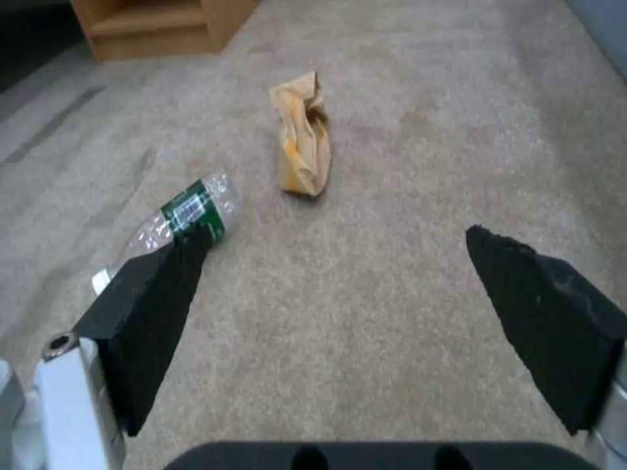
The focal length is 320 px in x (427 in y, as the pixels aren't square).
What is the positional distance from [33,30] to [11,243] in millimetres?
1023

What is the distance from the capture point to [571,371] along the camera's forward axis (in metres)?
0.079

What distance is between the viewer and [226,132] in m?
0.575

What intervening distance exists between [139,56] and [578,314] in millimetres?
1056

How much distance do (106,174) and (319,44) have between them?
498 millimetres

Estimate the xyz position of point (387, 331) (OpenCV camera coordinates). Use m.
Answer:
(0.069, 0.067, 0.300)

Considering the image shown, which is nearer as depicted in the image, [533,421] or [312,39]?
[533,421]

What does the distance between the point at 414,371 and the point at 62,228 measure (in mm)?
524

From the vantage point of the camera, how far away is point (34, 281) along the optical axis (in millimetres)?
418

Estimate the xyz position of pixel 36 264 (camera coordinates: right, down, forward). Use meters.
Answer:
(-0.388, 0.029, 0.437)

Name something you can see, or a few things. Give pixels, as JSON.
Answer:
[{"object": "small clear bottle", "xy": [189, 212]}]

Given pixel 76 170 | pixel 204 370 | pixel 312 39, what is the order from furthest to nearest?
1. pixel 312 39
2. pixel 76 170
3. pixel 204 370

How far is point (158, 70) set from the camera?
809 mm

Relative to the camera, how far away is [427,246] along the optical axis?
0.352 m

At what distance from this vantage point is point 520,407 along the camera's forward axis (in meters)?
0.244

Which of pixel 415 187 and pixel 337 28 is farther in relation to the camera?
pixel 337 28

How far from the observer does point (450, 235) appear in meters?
0.357

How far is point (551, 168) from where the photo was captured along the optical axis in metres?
0.395
